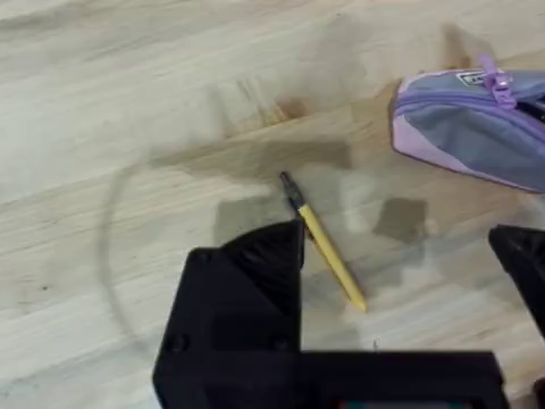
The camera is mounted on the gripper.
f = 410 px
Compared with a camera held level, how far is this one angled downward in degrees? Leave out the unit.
86

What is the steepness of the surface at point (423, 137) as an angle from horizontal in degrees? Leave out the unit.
69

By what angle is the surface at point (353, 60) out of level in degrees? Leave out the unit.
0

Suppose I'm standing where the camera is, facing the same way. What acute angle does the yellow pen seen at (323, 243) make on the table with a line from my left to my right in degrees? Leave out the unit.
59

